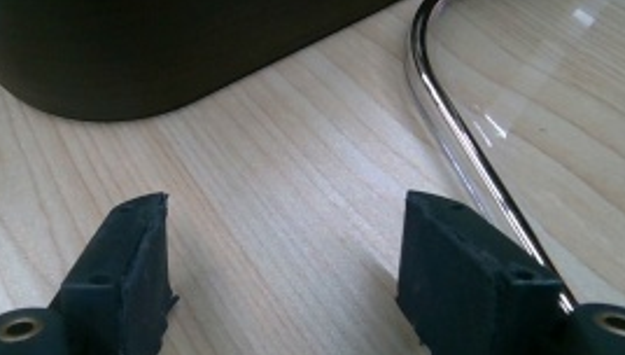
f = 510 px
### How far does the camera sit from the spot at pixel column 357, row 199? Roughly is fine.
roughly 12 cm

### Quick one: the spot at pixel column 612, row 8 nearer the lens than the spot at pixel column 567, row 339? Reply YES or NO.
NO

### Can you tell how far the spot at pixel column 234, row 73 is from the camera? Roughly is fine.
roughly 13 cm

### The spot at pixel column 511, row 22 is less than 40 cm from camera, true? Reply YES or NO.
YES

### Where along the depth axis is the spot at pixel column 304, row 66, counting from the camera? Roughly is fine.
roughly 14 cm

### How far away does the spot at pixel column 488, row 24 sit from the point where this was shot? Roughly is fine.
roughly 16 cm

